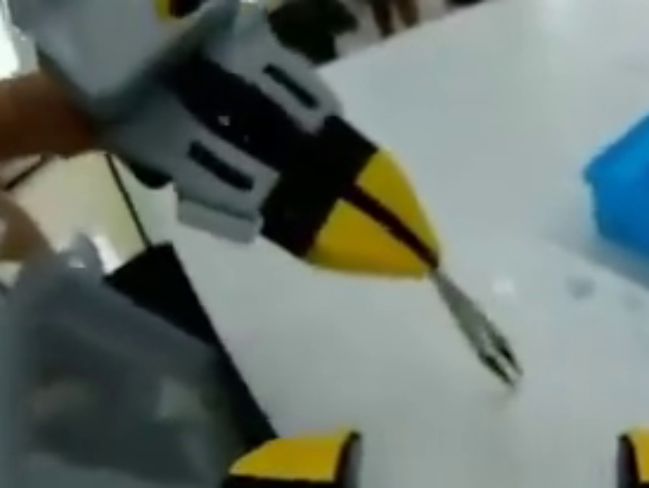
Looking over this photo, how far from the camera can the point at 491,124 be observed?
0.503 meters

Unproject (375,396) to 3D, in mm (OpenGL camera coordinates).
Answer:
(27, -94, -301)

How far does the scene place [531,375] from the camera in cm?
27.0

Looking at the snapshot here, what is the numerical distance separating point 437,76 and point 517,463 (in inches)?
21.43

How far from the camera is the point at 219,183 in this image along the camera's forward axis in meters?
0.179

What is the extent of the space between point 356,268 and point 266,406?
0.177 metres

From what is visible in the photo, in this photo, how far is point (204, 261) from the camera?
1.596ft

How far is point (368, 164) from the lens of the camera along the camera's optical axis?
0.192m

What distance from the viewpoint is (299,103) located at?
0.638 feet

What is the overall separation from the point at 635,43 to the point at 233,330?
2.053ft

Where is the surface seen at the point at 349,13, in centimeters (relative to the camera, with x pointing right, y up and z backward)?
(7.7, 117.6, -240.9)

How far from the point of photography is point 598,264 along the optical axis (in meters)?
0.310

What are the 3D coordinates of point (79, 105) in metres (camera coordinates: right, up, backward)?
(-0.091, 0.044, -0.160)

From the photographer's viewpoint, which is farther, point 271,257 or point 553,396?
point 271,257

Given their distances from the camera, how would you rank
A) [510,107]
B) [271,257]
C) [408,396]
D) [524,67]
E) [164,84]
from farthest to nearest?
[524,67] > [510,107] > [271,257] > [408,396] > [164,84]

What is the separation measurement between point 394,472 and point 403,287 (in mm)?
146

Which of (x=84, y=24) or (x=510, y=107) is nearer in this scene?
(x=84, y=24)

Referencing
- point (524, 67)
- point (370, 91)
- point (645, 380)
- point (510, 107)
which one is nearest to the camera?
point (645, 380)

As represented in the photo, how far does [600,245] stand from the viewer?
1.053ft

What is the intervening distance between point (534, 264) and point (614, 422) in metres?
0.140

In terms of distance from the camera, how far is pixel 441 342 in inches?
12.37

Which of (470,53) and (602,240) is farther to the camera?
(470,53)

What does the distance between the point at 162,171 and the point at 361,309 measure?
0.216 meters
